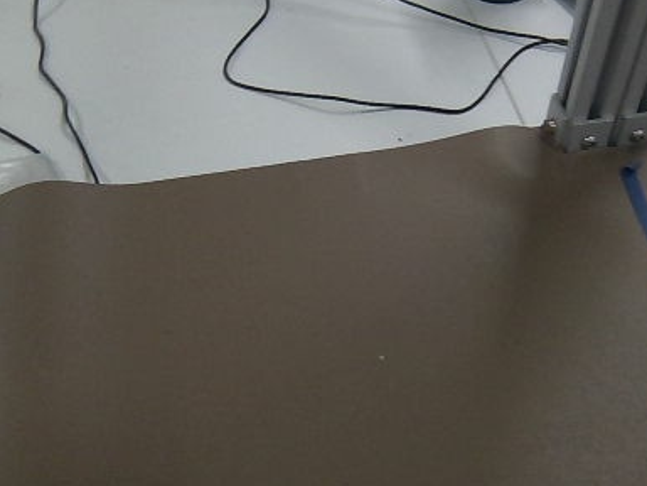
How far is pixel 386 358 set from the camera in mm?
398

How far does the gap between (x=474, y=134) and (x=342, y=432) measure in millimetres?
227

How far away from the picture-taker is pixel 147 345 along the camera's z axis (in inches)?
16.25

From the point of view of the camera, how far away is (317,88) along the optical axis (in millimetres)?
686

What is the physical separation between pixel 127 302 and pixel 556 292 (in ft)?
0.77

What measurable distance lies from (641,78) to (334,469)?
29.0 centimetres

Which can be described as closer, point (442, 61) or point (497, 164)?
point (497, 164)

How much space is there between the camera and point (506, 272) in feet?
1.41

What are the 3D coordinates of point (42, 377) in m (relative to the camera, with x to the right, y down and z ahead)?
(-0.142, 0.068, 0.403)

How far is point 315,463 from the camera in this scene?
363mm

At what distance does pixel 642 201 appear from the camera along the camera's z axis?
45.9cm

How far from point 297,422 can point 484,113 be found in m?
0.35

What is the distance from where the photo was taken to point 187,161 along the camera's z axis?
0.61 metres

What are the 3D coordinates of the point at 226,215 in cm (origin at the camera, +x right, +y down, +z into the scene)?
(-5.7, -1.6, 47.1)

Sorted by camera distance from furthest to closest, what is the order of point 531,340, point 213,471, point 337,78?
point 337,78 → point 531,340 → point 213,471

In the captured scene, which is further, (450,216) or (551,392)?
(450,216)

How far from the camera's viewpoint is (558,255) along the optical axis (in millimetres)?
436

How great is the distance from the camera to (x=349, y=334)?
409 millimetres

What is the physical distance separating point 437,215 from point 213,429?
0.18 metres

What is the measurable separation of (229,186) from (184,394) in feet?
0.48

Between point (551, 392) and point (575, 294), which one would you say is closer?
point (551, 392)

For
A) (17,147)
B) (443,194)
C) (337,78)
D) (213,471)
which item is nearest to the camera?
(213,471)

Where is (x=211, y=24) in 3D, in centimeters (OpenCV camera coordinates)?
(-10.4, -20.5, 75.9)
